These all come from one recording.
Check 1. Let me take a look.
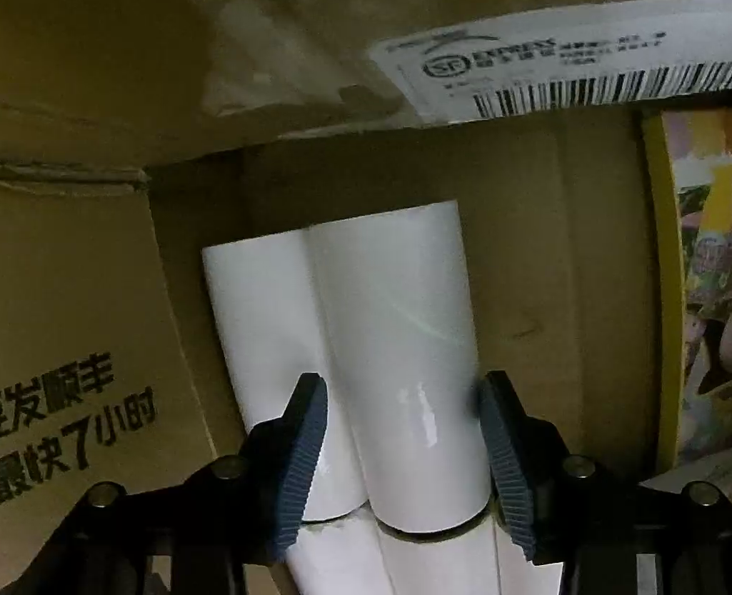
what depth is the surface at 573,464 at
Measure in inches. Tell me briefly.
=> Maybe 3.0 in.
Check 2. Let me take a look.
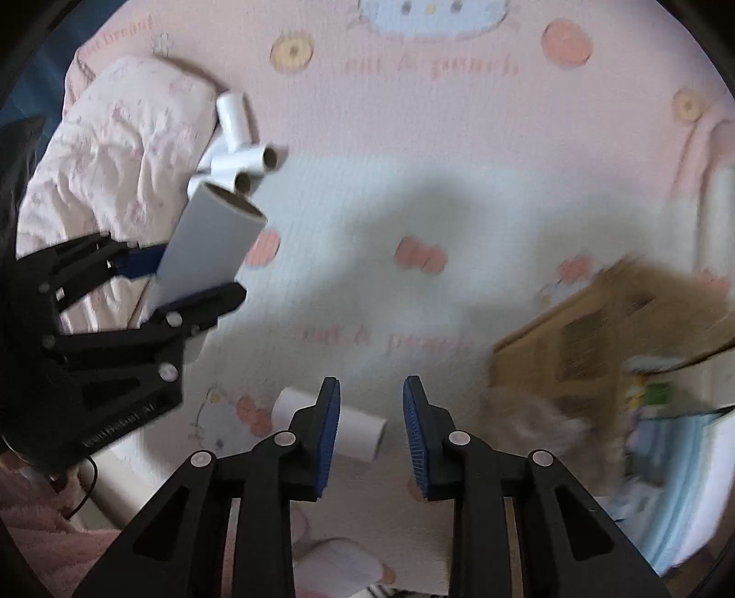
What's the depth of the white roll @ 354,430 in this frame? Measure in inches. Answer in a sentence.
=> It's roughly 8.3 in from the lens.
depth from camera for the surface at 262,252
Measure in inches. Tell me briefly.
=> Around 12.1 in.
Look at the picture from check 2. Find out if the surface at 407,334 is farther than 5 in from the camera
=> yes
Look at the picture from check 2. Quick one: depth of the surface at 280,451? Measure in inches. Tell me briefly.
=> 2.8 in from the camera.
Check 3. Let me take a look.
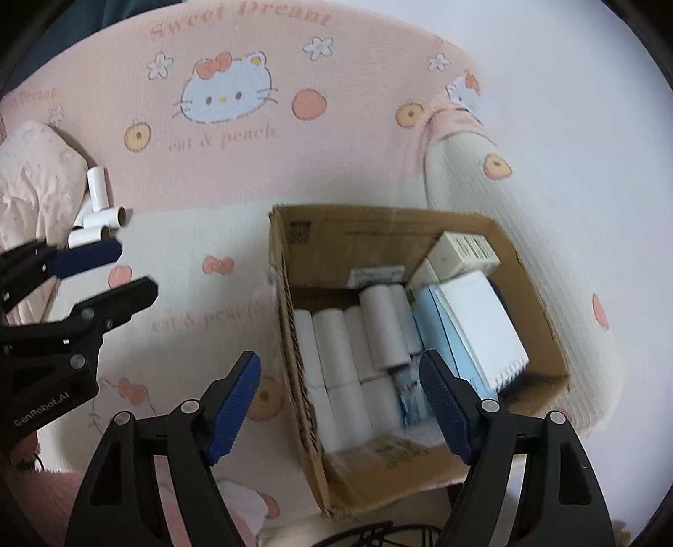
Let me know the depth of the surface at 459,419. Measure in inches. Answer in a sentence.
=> The camera is 2.7 in from the surface at 459,419.
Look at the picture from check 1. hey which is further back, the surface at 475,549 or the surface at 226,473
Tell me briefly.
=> Farther: the surface at 475,549
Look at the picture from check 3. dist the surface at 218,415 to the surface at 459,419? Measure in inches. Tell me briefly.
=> Around 3.1 in, point to point.
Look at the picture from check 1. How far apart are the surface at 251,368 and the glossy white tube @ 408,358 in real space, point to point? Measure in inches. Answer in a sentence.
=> My estimate is 1.9 in.
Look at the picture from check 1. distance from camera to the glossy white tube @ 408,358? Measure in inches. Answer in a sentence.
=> The depth is 4.3 in.
